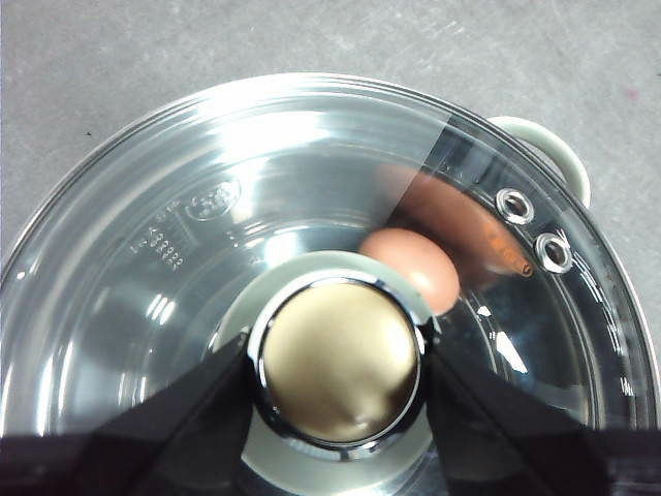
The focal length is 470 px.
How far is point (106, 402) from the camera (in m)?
0.19
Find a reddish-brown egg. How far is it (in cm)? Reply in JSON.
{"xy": [413, 267], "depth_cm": 22.6}
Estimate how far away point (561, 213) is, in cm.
19.7
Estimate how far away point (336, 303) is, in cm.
11.1
